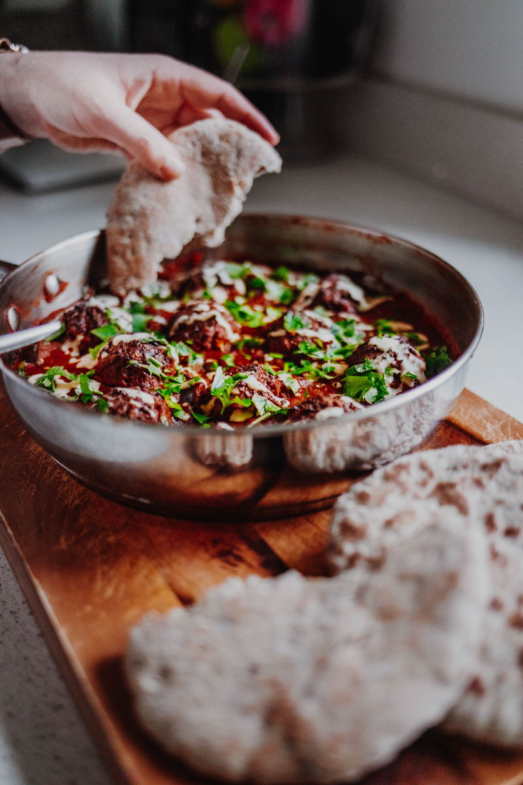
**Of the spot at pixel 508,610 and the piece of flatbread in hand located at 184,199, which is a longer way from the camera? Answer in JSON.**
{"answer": "piece of flatbread in hand located at 184,199"}

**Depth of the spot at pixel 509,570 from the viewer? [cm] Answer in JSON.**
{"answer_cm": 38.0}

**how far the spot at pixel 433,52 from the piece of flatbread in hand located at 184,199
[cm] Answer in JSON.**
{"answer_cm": 32.9}

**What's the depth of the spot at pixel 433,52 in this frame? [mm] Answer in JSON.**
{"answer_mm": 787}

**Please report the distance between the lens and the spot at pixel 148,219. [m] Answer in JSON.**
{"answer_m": 0.557}

